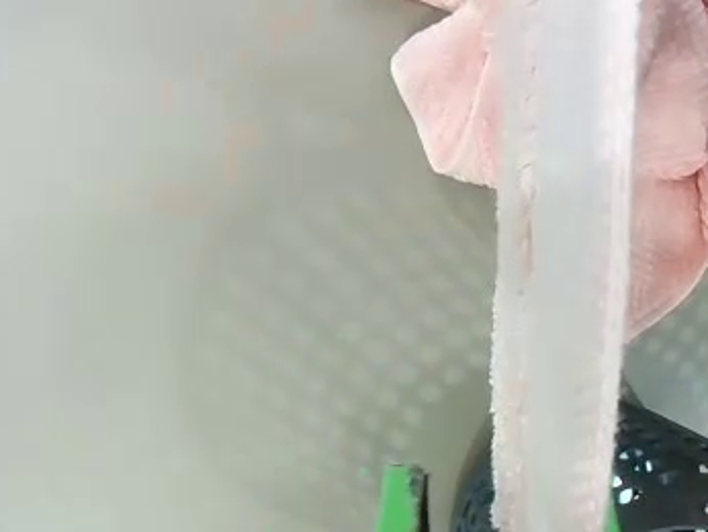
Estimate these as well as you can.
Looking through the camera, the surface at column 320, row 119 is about 18 inches away.
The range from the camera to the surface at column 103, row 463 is 19 inches.
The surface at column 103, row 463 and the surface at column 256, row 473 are 4 inches apart.
